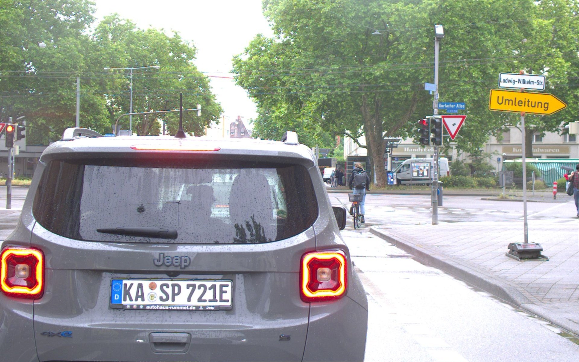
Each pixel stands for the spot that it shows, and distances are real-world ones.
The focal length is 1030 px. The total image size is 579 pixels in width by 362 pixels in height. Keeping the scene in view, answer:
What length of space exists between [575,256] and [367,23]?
5509 cm

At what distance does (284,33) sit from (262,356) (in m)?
73.0

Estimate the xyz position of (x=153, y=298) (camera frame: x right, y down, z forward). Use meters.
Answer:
(-0.57, 0.51, 4.37)

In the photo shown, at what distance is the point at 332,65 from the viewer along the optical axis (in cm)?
7144

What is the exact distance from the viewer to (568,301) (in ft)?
39.7

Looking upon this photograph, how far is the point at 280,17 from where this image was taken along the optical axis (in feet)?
246

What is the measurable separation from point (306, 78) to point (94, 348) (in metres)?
67.9

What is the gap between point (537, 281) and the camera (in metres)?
13.5

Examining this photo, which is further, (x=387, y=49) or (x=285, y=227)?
(x=387, y=49)

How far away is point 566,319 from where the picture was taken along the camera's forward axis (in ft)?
35.8

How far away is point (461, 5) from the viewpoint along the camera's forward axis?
6917 cm

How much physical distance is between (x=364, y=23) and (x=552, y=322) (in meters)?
60.8

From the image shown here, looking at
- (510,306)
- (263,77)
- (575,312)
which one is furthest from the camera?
(263,77)

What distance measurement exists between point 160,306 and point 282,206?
671mm

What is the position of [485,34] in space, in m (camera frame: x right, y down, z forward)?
(13.41, -9.56, 69.88)

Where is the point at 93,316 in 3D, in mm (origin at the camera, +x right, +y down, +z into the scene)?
(-821, 582, 4355)

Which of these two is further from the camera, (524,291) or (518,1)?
(518,1)

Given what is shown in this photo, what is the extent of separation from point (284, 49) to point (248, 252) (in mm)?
72201

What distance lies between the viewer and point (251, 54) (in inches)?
3007

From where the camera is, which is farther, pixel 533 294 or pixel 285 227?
pixel 533 294

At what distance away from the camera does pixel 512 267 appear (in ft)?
50.7

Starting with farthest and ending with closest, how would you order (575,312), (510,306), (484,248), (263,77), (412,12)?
(263,77) > (412,12) > (484,248) > (510,306) > (575,312)

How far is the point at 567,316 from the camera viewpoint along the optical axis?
11084 millimetres
